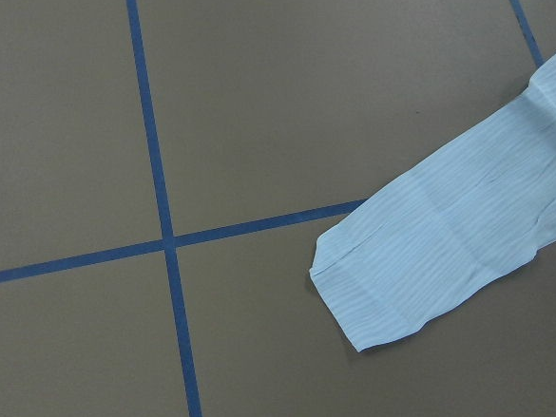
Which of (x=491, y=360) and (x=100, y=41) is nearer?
(x=491, y=360)

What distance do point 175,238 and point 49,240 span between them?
0.360 ft

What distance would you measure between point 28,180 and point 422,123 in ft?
1.233

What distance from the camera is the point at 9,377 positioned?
0.361m

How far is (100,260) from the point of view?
0.387 meters

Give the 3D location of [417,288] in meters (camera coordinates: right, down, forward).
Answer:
(0.124, 0.071, 0.394)

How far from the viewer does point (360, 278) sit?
15.48 inches

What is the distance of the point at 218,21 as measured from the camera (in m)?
0.449

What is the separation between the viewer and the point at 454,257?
15.85 inches

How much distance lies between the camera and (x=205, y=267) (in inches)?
15.39

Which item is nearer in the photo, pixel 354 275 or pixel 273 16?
pixel 354 275

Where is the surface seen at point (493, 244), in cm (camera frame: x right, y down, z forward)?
(19.7, 3.3, 40.7)

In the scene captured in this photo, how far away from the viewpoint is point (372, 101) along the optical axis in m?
0.439

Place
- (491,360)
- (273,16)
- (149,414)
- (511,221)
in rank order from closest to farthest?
1. (149,414)
2. (491,360)
3. (511,221)
4. (273,16)

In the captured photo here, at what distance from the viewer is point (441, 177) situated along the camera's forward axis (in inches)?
16.55

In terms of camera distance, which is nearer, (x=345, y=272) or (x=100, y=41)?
(x=345, y=272)

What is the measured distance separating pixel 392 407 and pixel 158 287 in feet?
0.731

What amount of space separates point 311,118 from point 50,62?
261 mm

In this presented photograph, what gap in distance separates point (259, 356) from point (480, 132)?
0.299m

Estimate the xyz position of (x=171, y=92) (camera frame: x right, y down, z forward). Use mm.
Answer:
(-104, -113, 428)

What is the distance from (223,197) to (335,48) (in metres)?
0.192

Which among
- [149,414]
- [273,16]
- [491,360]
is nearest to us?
[149,414]

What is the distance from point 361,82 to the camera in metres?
0.443
